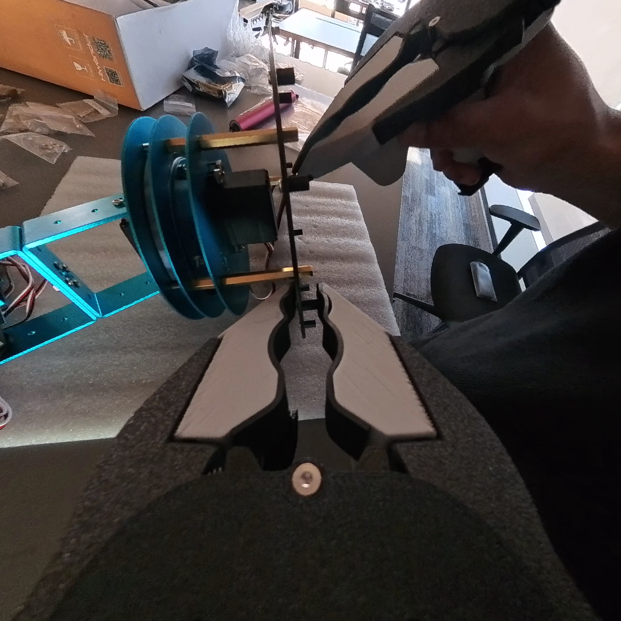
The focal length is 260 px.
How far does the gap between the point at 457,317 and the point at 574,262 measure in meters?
1.04

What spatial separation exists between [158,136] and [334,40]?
2.56 metres

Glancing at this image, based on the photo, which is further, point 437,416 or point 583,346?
point 583,346

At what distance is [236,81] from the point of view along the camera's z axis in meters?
0.41

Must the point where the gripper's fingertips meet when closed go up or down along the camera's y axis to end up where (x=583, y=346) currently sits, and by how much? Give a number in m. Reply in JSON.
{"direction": "down", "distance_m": 0.035}

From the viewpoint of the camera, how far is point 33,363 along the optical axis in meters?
0.17

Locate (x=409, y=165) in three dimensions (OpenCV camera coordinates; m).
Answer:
(1.012, -1.481, 2.661)

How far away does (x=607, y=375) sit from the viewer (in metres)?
0.13

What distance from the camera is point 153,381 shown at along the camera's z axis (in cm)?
17.7

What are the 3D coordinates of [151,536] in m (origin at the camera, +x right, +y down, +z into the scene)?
(-0.027, 0.038, 0.044)

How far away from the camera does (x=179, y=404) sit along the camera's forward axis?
2.76 inches

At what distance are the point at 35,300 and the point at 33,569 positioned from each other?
0.16 meters

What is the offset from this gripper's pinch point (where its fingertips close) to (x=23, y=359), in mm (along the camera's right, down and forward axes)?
(-187, 46, 17)

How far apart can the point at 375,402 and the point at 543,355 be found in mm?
159

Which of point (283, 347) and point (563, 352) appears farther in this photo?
point (563, 352)

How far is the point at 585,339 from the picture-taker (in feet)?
0.49

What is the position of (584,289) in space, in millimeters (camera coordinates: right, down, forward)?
(178, -14, 169)

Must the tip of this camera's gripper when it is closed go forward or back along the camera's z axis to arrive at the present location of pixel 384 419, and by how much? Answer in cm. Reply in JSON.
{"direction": "back", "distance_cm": 8.5}

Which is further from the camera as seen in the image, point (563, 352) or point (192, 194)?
point (563, 352)

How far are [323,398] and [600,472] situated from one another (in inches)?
5.85

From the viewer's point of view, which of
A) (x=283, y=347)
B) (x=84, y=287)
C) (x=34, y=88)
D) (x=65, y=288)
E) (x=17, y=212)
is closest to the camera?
(x=283, y=347)

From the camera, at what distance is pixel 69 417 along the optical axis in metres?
0.16

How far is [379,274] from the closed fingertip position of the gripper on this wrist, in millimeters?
137

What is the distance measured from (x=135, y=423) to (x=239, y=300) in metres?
0.11

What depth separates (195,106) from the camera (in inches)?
15.07

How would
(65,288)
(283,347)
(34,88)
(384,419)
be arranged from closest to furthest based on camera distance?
(384,419) < (283,347) < (65,288) < (34,88)

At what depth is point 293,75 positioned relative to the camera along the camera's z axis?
11.4 cm
